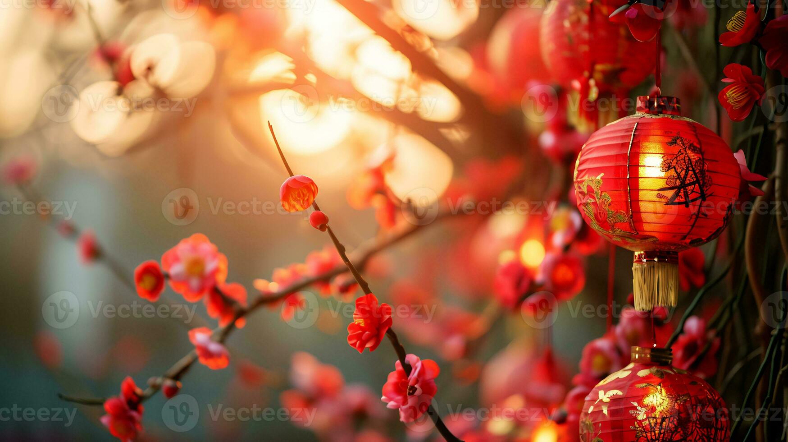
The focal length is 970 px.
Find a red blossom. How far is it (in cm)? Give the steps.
Position in the image: (411, 388)
Edges: (399, 419), (425, 359)
Span in the image = sqrt((425 - 399)^2 + (419 - 359)^2) = 65 px
Real span ≈ 4.9 cm
Depth = focal length * real span / span in the image = 970 * 4.9 / 65 = 73.1 cm
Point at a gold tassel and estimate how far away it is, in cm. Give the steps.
Position in the image: (655, 279)
Edges: (650, 310), (658, 251)
Span in the image = sqrt((658 - 650)^2 + (310 - 251)^2) = 60 px
Real span ≈ 4.0 cm
Depth = focal length * real span / span in the image = 970 * 4.0 / 60 = 64.7 cm
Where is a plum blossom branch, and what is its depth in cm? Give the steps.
Position in the image: (266, 300)
Edges: (68, 401), (446, 214)
Span in the image = sqrt((446 - 68)^2 + (401 - 214)^2) = 422 px
Real span ≈ 38.7 cm
Depth = focal length * real span / span in the image = 970 * 38.7 / 422 = 89.0 cm
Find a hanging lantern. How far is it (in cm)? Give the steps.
Position in the image: (656, 191)
Edges: (655, 98), (658, 305)
Span in the image = sqrt((658 - 655)^2 + (305 - 98)^2) = 207 px
Real span ≈ 13.6 cm
Depth = focal length * real span / span in the image = 970 * 13.6 / 207 = 63.7 cm
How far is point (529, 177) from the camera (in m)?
0.862
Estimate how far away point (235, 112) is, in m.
0.918
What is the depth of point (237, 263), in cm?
90.2
